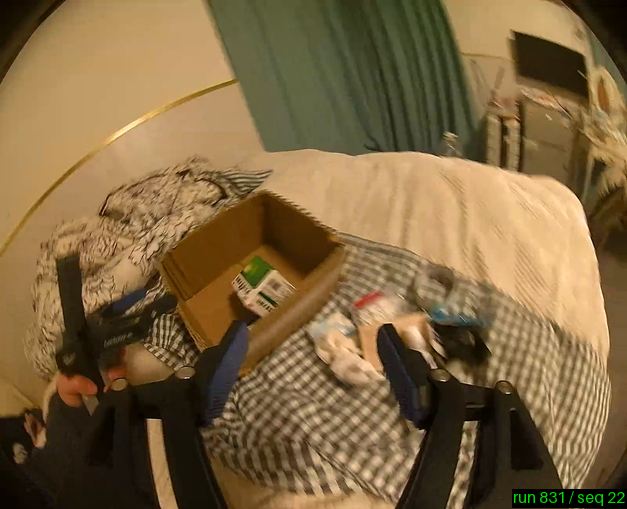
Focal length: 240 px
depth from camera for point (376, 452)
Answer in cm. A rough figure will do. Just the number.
22

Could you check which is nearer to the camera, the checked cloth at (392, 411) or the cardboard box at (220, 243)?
checked cloth

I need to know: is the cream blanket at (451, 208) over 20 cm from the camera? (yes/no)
Yes.

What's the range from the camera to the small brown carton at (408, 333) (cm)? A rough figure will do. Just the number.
31

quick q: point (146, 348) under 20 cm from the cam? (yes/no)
No.

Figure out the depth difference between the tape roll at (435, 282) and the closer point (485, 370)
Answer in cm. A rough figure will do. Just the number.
14

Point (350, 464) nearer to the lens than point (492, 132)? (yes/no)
Yes.

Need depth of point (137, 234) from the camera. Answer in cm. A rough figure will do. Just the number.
47

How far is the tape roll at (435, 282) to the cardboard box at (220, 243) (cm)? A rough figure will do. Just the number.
43

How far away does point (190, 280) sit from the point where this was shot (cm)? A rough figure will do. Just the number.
45

